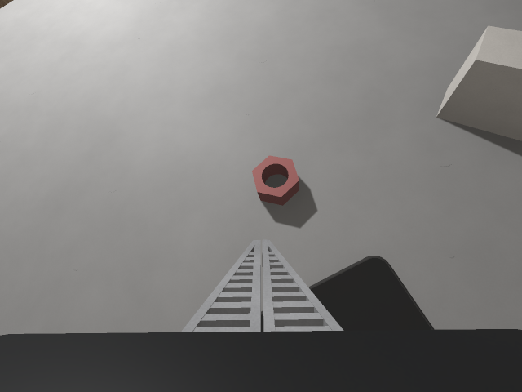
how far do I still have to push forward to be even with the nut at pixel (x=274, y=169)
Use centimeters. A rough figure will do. 6 centimeters from the fingertips.
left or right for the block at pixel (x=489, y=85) The answer is right.
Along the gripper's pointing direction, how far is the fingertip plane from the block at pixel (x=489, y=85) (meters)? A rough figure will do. Still 0.04 meters.
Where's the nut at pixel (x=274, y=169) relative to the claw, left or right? I'm going with right.
